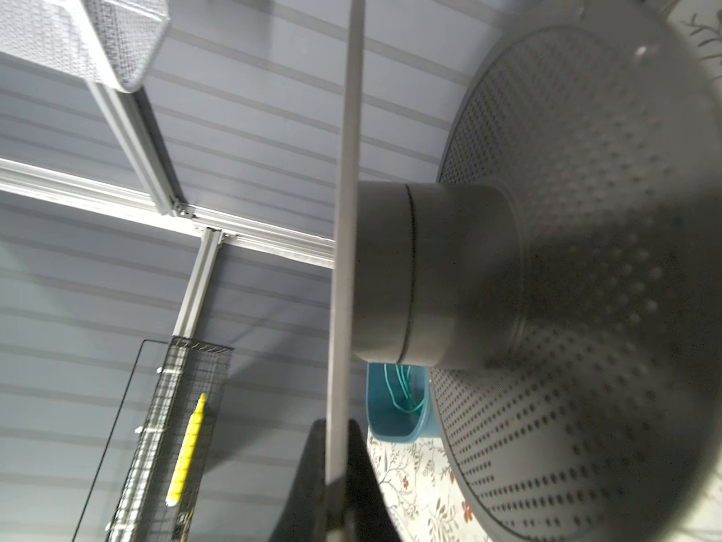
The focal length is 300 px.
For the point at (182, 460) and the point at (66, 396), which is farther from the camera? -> The point at (66, 396) sits farther back.
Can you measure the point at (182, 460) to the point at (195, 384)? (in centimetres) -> It comes to 17.3 centimeters.
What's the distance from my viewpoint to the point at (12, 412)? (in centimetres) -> The depth is 44.7 centimeters.
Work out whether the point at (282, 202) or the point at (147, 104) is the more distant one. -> The point at (282, 202) is the farther one.
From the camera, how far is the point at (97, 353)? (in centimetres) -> It's roughly 50.5 centimeters from the lens.
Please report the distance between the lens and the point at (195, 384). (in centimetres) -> The depth is 53.5 centimeters.
